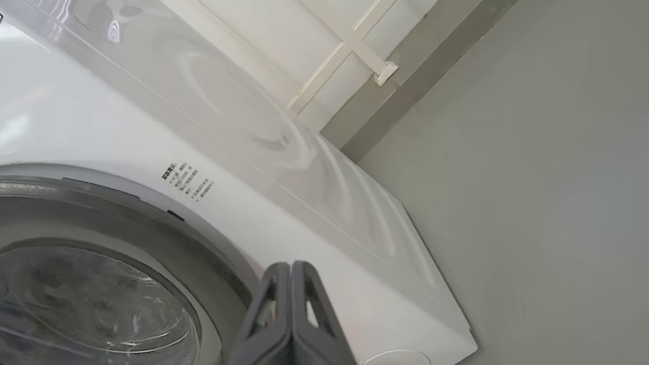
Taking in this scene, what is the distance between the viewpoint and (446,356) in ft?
1.837

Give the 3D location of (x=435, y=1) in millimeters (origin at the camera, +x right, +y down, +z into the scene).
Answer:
(330, -548, 1378)

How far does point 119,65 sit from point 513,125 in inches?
31.73

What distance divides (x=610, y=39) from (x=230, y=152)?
0.804 m

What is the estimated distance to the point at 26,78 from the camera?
36.2 cm

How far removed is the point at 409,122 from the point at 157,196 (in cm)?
104.4

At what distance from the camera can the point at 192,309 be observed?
0.445m

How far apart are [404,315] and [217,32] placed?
1080 millimetres

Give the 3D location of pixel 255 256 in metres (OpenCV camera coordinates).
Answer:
(-0.079, 0.082, 0.450)

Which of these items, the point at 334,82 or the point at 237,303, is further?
the point at 334,82

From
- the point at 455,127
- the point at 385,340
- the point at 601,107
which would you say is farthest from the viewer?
the point at 455,127

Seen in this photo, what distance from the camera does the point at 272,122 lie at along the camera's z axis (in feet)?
2.189

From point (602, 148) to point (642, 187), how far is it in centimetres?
11.9

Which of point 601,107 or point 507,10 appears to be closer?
point 601,107

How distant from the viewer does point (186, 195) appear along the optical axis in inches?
16.52

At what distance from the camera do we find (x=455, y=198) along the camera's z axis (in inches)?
37.09

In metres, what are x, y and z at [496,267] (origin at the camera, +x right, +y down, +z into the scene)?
(0.295, 0.147, 0.731)

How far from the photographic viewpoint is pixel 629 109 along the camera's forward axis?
28.73 inches

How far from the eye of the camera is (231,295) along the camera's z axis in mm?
440

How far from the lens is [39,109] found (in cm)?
37.2

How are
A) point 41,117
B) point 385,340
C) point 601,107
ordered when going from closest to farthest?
1. point 41,117
2. point 385,340
3. point 601,107

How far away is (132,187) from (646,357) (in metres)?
0.601
